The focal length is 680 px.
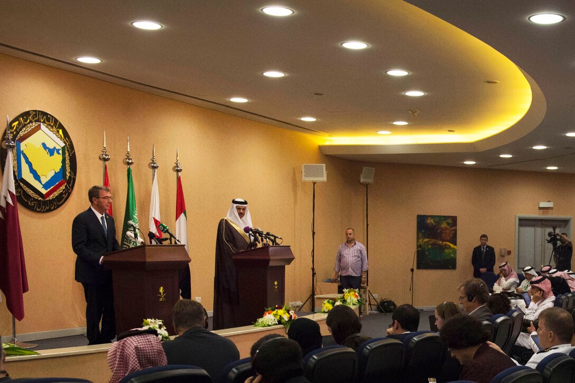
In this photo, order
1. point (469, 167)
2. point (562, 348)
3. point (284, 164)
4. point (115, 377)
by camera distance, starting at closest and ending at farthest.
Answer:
point (115, 377)
point (562, 348)
point (284, 164)
point (469, 167)

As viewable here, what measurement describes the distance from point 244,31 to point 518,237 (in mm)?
12794

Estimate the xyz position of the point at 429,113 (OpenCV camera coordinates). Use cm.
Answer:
(232, -127, 1114)

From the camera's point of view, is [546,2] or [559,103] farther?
[559,103]

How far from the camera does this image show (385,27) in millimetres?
6242

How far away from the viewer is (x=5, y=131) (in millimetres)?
7465

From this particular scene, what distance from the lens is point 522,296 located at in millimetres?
9156

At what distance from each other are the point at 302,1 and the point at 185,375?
367cm

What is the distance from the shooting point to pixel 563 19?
5047mm

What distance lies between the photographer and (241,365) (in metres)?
3.23

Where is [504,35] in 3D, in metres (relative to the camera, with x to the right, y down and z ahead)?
(1.74, -1.26, 5.48)

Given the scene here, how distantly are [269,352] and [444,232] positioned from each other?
13.9 m

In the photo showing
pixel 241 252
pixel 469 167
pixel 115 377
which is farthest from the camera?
pixel 469 167

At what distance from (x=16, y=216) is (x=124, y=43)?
205 cm

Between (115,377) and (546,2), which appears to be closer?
(115,377)

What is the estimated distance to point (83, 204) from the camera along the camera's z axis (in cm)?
848

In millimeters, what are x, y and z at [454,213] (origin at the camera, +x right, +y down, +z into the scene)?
(4014, 533, 16391)

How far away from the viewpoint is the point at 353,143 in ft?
46.4

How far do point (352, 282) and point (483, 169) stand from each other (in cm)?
578

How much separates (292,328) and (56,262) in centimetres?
430

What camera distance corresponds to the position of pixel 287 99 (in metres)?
9.96

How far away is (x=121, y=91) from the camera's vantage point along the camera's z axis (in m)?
9.08

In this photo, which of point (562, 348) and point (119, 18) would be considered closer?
point (562, 348)
